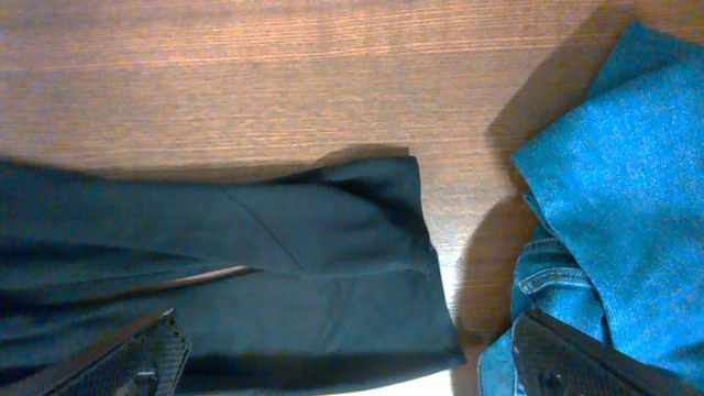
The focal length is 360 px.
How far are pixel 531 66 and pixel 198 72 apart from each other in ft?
0.94

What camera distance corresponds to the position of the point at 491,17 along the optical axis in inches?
11.86

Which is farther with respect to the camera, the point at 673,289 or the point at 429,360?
the point at 429,360

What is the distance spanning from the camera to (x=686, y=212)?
0.892ft

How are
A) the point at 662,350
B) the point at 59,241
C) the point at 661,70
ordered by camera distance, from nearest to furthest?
the point at 661,70 → the point at 662,350 → the point at 59,241

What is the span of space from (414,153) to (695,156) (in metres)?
0.21

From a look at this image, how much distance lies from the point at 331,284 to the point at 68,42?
0.30m

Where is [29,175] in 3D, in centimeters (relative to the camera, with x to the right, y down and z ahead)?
(-27.4, -1.8, 30.3)

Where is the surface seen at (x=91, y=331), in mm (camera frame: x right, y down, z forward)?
(-227, 119, 312)

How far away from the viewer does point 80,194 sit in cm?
30.4

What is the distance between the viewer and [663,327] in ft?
0.87

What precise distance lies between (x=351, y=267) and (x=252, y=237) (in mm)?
88

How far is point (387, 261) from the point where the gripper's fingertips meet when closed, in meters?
0.19

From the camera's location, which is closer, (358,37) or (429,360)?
(358,37)

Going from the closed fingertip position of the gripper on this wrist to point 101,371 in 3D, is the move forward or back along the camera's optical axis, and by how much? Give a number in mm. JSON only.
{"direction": "back", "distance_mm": 29}

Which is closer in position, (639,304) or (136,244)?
(639,304)

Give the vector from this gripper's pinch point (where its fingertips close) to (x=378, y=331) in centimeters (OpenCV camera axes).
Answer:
(2.8, 8.8, 23.0)

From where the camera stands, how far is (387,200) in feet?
0.99

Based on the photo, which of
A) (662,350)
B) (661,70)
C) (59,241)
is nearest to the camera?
(661,70)

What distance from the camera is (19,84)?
0.977ft

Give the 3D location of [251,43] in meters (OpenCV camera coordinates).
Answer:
(-0.082, -0.129, 0.299)

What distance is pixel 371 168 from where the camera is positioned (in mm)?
299

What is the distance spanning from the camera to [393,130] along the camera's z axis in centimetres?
30.9

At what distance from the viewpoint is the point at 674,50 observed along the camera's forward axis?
27.0cm

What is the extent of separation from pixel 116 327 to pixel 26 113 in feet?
0.65

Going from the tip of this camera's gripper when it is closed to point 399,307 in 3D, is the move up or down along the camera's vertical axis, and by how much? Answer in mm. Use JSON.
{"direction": "down", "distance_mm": 65}

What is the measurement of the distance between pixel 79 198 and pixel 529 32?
16.21 inches
